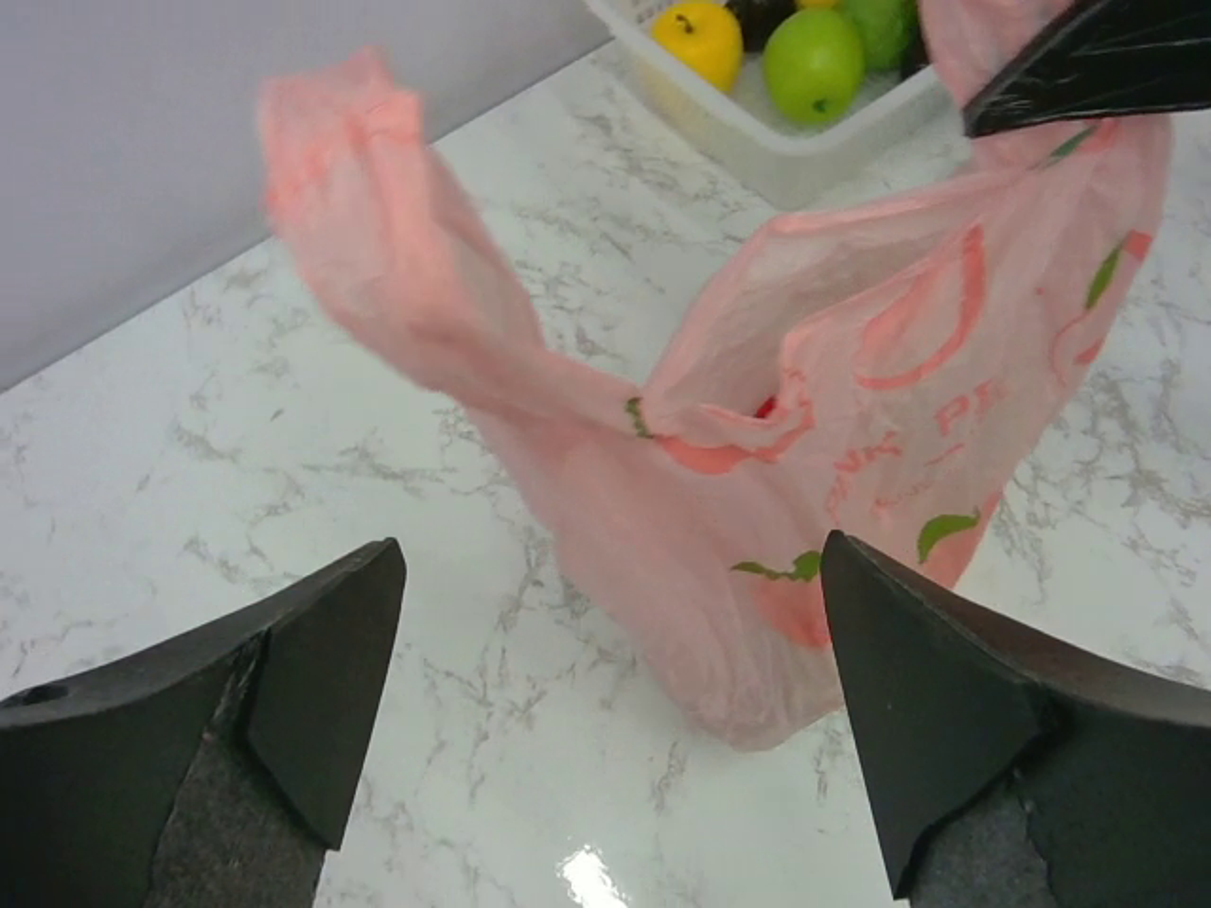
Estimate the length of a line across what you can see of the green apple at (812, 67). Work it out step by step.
Real size ≈ 7.6 cm
Opposite edges: (763, 67), (863, 67)
Size in the image = 863 − 763 = 100 px
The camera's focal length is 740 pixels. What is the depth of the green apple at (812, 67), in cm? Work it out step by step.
Depth = focal length × real size ÷ size in the image = 740 × 7.6 ÷ 100 = 56.2 cm
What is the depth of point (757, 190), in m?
0.595
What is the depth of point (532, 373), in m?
0.180
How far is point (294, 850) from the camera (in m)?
0.101
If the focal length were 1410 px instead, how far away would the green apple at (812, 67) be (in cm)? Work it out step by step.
Depth = focal length × real size ÷ size in the image = 1410 × 7.6 ÷ 100 = 107.2 cm
